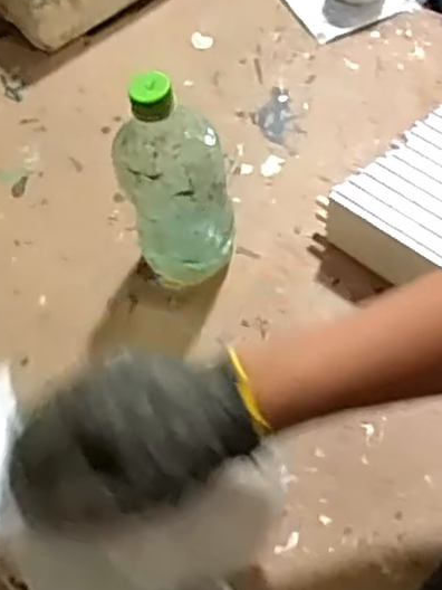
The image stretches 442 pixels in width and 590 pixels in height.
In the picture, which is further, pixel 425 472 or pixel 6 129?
pixel 6 129

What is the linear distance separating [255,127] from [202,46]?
0.467ft

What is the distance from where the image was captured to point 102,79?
0.806 metres

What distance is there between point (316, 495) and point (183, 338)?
0.171m

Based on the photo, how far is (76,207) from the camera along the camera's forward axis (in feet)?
2.414

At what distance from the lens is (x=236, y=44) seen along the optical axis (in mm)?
834

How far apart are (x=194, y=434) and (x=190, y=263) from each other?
0.259 meters

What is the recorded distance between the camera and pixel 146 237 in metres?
0.640

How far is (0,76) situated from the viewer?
82.6 cm

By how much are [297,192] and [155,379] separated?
342 millimetres

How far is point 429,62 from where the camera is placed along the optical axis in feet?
2.596

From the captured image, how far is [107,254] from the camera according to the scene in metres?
0.702

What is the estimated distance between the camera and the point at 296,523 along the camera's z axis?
1.833 ft

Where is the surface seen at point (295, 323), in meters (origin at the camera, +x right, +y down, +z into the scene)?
(0.062, 0.024, 0.636)

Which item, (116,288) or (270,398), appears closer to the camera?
(270,398)

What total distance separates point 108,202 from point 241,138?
5.79 inches

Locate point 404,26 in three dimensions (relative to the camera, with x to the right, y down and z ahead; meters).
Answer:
(0.203, -0.296, 0.828)

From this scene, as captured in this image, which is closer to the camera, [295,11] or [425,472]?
[425,472]

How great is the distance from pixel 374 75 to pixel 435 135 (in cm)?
16.6

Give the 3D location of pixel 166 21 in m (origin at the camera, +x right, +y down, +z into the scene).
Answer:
(-0.061, -0.306, 0.843)

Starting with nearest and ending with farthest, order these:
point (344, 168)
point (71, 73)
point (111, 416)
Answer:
1. point (111, 416)
2. point (344, 168)
3. point (71, 73)

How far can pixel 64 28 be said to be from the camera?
823 mm

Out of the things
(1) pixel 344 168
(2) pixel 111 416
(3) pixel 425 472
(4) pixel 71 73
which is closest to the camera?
(2) pixel 111 416
